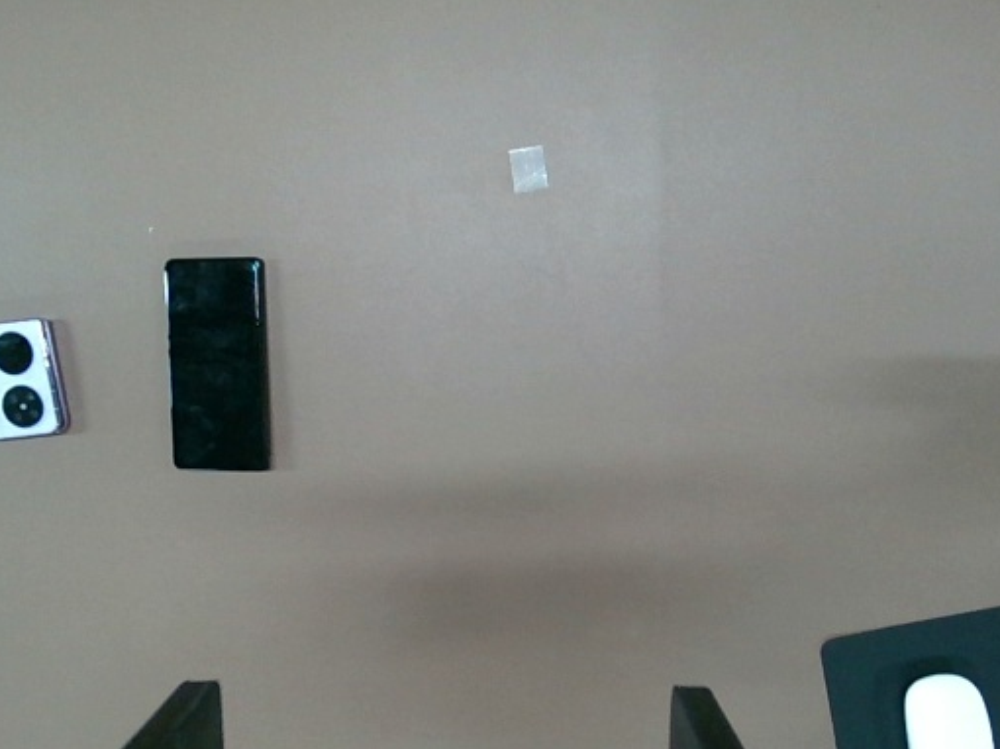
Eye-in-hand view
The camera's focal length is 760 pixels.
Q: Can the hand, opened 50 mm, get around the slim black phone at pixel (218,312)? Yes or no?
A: no
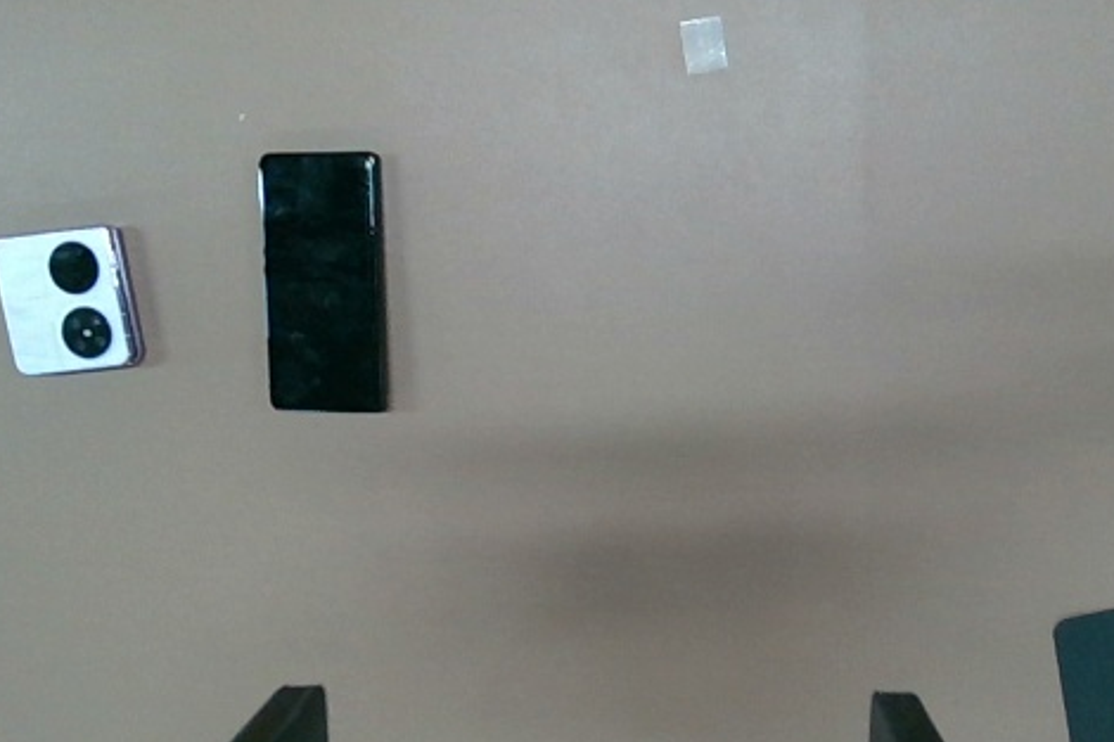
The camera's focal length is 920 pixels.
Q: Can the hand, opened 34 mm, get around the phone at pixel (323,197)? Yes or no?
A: no
